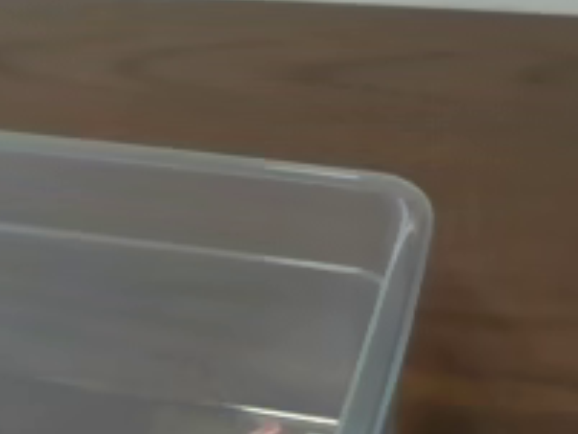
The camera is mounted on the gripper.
Give me the depth of the surface at (283, 145).
[A] 21.7 centimetres [B] 32.4 centimetres [C] 48.3 centimetres
Answer:
C
If you stretched a string from the surface at (349, 245) straight to the surface at (404, 231), how long would it be?
[A] 2.7 centimetres [B] 5.1 centimetres [C] 0.7 centimetres [D] 1.4 centimetres
Answer:
A
the depth at the surface at (404, 231)?
[A] 41.9 centimetres [B] 25.5 centimetres [C] 15.5 centimetres
Answer:
B
Checking: how far is the surface at (199, 354) from the surface at (67, 81)?
[A] 6.2 centimetres [B] 13.2 centimetres [C] 28.3 centimetres
Answer:
C
Which sits further from the lens, the surface at (349, 245) or the surface at (516, 398)?
[A] the surface at (349, 245) [B] the surface at (516, 398)
Answer:
B
Compute the norm of the vector from the surface at (283, 145) to the surface at (516, 398).
[A] 20.2 centimetres [B] 10.0 centimetres
Answer:
A
